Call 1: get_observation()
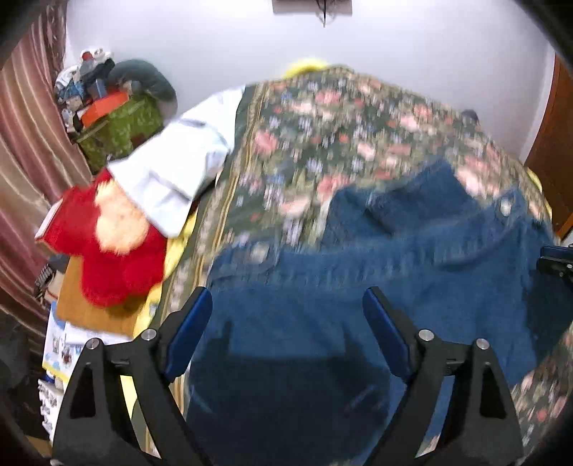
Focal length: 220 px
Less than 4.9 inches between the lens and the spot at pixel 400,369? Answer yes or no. Yes
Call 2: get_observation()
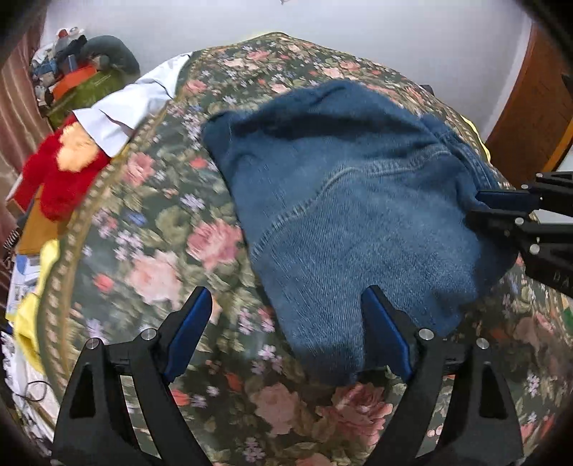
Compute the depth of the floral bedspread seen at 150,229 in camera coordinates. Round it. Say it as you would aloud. Eight inches
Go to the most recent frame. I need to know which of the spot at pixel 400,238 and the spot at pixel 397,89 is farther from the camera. The spot at pixel 397,89
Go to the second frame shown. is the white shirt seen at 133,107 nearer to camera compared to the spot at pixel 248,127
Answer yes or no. No
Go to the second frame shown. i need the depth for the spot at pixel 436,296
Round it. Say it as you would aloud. Four inches
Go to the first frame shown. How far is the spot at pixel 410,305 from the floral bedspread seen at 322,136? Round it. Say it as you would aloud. Thirteen inches
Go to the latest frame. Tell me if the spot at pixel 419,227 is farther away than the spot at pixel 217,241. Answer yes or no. No
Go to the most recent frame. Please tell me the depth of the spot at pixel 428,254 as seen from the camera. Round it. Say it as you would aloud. Four inches
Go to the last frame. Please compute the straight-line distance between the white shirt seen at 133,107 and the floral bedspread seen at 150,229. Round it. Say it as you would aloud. Fourteen inches
